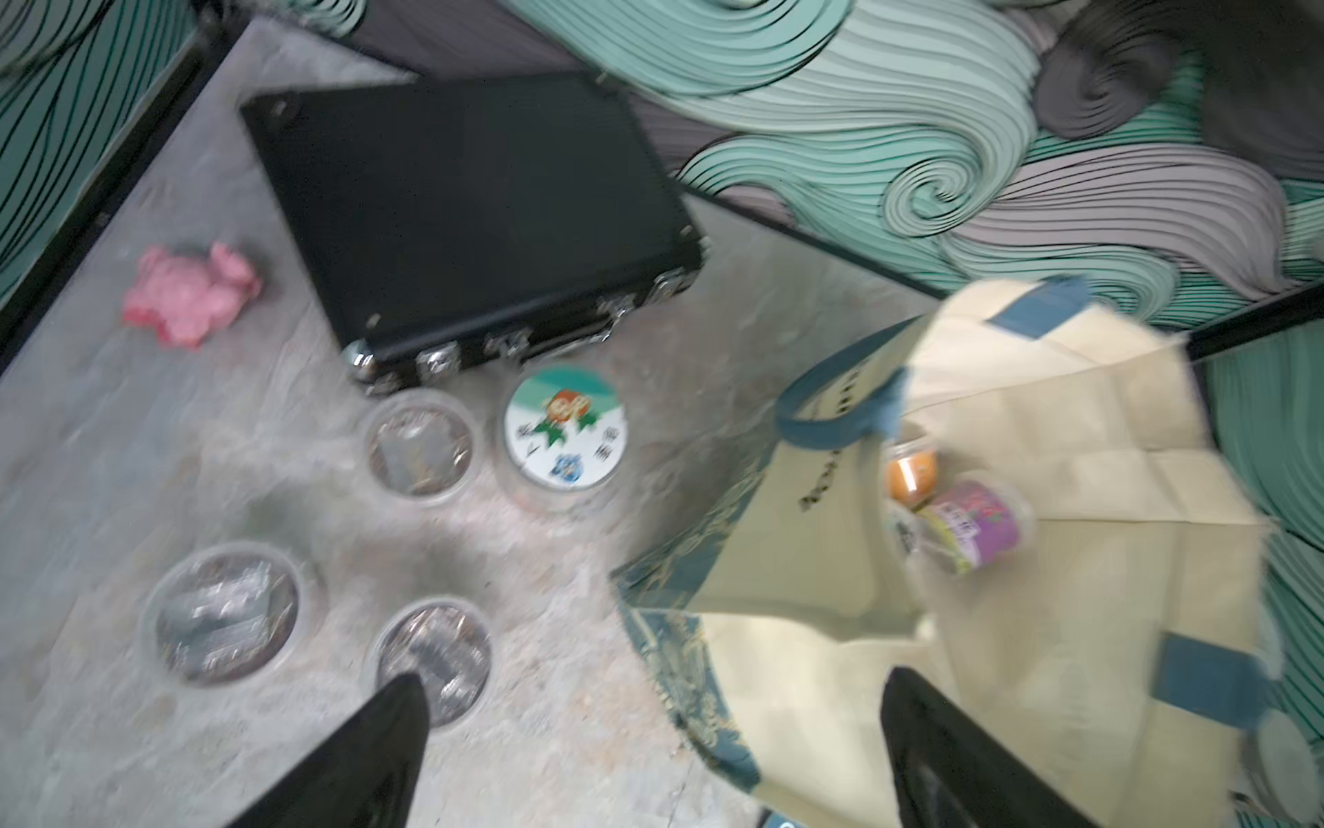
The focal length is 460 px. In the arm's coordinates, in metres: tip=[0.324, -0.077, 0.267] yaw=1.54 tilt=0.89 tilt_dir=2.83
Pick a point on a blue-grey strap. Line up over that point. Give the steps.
Blue-grey strap: pixel (1193, 668)
Going straight down, the gripper lands at: (533, 637)
Error right in the image ≈ 0.347 m
Error up in the image ≈ -0.013 m
Image right, in the arm's axes = (cos(yaw), sin(yaw)) = (cos(1.54), sin(1.54)) = (0.031, 1.000)
Image up, in the arm's axes = (-sin(yaw), cos(yaw)) = (-1.000, 0.031)
Move = error right × image right + error up × image up = 0.347 × (0.031, 1.000) + (-0.013) × (-1.000, 0.031) = (0.024, 0.347) m
New position = tip + move = (0.324, -0.077) + (0.024, 0.347) = (0.348, 0.270) m
Length of the move = √(0.024² + 0.347²) = 0.348 m
Lined up before the move (within 0.02 m)? 0.348 ≥ 0.02, so no
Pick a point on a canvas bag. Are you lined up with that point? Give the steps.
Canvas bag: pixel (769, 631)
Going straight down, the gripper lands at: (533, 637)
Error right in the image ≈ 0.095 m
Error up in the image ≈ 0.006 m
Image right, in the arm's axes = (cos(yaw), sin(yaw)) = (cos(1.54), sin(1.54)) = (0.031, 1.000)
Image up, in the arm's axes = (-sin(yaw), cos(yaw)) = (-1.000, 0.031)
Move = error right × image right + error up × image up = 0.095 × (0.031, 1.000) + 0.006 × (-1.000, 0.031) = (-0.003, 0.095) m
New position = tip + move = (0.324, -0.077) + (-0.003, 0.095) = (0.321, 0.018) m
Length of the move = √((-0.003)² + 0.095²) = 0.095 m
Lined up (within 0.02 m)? 0.095 ≥ 0.02, so no
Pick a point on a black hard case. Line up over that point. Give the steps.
Black hard case: pixel (480, 205)
Going straight down, the gripper lands at: (533, 637)
Error right in the image ≈ -0.070 m
Error up in the image ≈ 0.275 m
Image right, in the arm's axes = (cos(yaw), sin(yaw)) = (cos(1.54), sin(1.54)) = (0.031, 1.000)
Image up, in the arm's axes = (-sin(yaw), cos(yaw)) = (-1.000, 0.031)
Move = error right × image right + error up × image up = -0.070 × (0.031, 1.000) + 0.275 × (-1.000, 0.031) = (-0.277, -0.061) m
New position = tip + move = (0.324, -0.077) + (-0.277, -0.061) = (0.047, -0.138) m
Length of the move = √((-0.277)² + (-0.061)²) = 0.284 m
Lined up before the move (within 0.02 m)? 0.284 ≥ 0.02, so no
